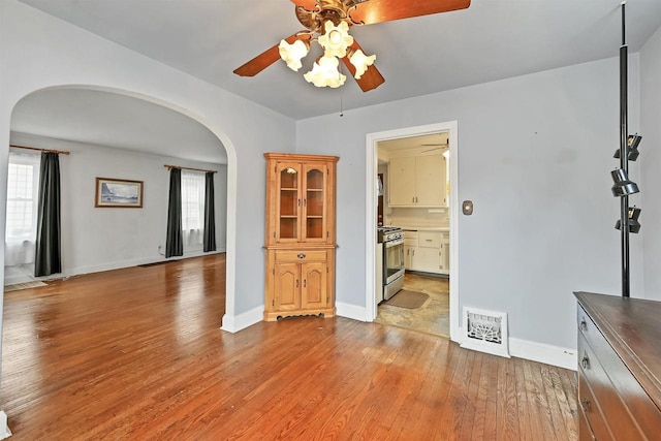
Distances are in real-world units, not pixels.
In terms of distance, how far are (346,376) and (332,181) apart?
2088mm

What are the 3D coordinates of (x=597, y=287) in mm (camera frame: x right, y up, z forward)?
(2135, -537, 2279)

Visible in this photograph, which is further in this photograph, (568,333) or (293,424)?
(568,333)

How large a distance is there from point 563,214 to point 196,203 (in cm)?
761

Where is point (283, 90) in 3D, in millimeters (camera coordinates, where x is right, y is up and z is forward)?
(-475, 1316, 2883)

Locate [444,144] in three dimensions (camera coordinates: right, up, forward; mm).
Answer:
(2014, 1349, 5031)

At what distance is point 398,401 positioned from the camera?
1.92 metres

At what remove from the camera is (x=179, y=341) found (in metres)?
2.78

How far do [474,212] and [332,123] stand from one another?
77.1 inches

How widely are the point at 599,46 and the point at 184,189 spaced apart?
778 cm

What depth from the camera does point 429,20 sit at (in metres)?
1.80

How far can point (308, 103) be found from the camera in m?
3.23

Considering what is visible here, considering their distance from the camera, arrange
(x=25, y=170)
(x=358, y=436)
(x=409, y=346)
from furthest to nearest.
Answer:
1. (x=25, y=170)
2. (x=409, y=346)
3. (x=358, y=436)

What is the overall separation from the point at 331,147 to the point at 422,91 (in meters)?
1.23

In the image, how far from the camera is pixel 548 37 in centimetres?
198

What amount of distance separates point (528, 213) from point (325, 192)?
2.04m

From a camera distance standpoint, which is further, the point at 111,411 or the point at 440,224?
the point at 440,224

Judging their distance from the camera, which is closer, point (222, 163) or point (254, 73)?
point (254, 73)

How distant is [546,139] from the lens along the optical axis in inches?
95.9

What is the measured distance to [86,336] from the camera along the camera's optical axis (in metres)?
2.87

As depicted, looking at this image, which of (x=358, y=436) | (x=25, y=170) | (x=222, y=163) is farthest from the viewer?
(x=222, y=163)

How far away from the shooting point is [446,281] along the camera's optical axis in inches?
200

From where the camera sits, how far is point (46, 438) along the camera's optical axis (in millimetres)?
1585
